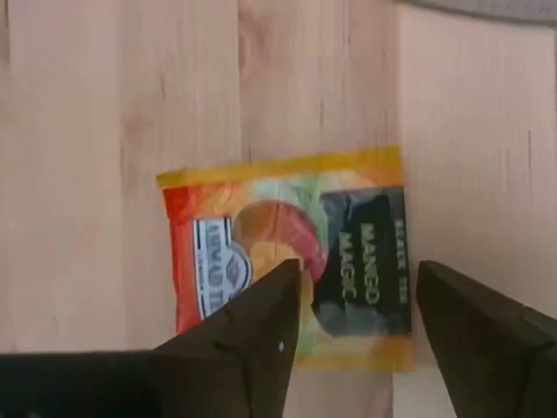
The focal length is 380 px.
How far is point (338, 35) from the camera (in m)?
0.098
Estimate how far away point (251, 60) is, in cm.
10.2
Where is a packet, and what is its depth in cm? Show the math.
Position in the image: (309, 209)
Opposite edges: (174, 283), (407, 257)
Span in the image = sqrt((407 - 174)^2 + (283 - 257)^2) = 234 px
Real span: about 6.7 cm
Depth = focal length * real span / span in the image = 380 * 6.7 / 234 = 10.9 cm
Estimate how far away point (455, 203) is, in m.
0.094
